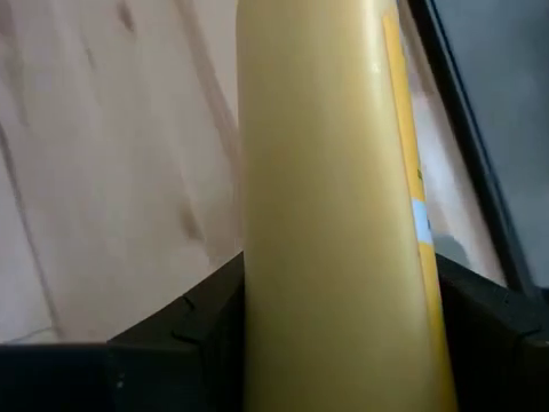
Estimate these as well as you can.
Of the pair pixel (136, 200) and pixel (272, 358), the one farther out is pixel (136, 200).
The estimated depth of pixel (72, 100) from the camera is 22.9cm.
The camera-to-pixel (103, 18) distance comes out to 24.5cm.
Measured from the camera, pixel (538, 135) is 192.2cm away.
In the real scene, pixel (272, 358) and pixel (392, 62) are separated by 7.1cm, point to point.
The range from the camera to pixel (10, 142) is 21.3cm.
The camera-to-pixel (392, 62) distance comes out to 8.6cm.
